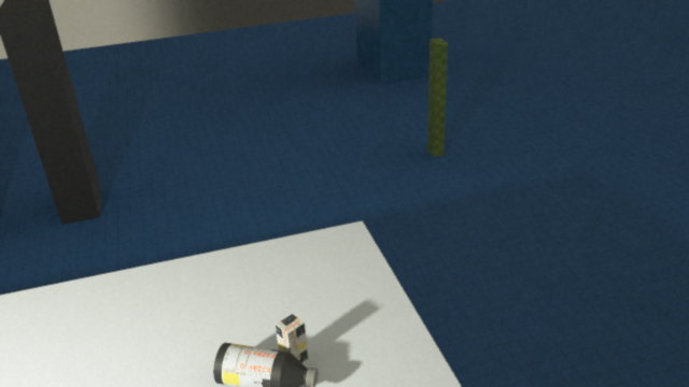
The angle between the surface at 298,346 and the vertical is 0 degrees.
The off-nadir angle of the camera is 59 degrees.
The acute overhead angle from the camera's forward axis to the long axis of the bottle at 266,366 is 74 degrees.
